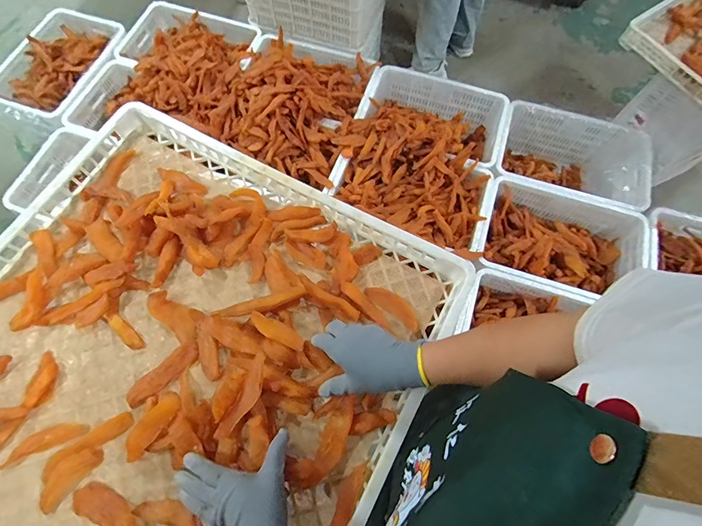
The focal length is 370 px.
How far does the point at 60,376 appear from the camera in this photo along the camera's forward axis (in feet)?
1.777

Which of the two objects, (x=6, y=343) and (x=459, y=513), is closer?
(x=459, y=513)

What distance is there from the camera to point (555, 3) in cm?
191.1

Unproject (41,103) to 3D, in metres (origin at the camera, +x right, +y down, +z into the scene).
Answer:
(-1.206, -0.623, 1.443)

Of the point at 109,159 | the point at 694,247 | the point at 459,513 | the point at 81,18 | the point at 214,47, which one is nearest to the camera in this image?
the point at 459,513

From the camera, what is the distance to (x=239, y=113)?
52.48 inches

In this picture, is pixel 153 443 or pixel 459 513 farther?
pixel 153 443

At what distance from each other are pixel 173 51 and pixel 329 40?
1.958 ft

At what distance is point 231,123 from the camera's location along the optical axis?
4.412 ft

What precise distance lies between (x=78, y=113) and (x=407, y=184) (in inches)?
50.07

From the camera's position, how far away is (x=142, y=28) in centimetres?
158.3

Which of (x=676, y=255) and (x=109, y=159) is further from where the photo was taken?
(x=676, y=255)

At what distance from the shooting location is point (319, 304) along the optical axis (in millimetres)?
566

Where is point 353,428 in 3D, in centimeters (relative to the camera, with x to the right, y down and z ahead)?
(0.3, 22.5, 50.4)

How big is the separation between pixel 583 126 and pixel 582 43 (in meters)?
0.816

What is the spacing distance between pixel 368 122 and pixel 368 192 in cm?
26.9

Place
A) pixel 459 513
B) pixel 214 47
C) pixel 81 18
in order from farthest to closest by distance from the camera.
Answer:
pixel 81 18
pixel 214 47
pixel 459 513

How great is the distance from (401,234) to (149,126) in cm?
51.8

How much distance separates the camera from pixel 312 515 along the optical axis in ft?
1.590

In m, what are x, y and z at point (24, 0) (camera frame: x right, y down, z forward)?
(-1.724, -1.388, 1.956)

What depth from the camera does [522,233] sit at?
1.303 m

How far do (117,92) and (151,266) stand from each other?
1324 mm

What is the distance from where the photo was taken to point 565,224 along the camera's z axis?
1347mm
